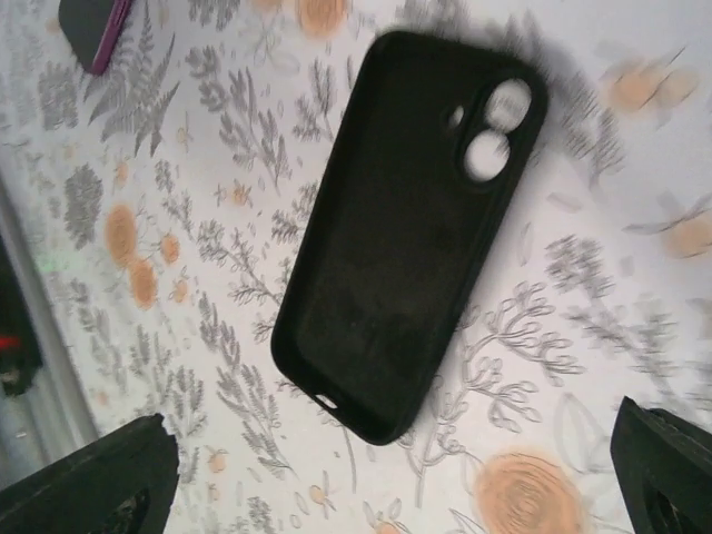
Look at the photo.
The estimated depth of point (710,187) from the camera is 5.0 inches.
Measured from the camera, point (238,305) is 10.0 inches away.
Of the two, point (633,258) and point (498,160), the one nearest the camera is point (633,258).
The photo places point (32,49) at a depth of 15.9 inches.
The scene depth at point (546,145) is 6.1 inches.
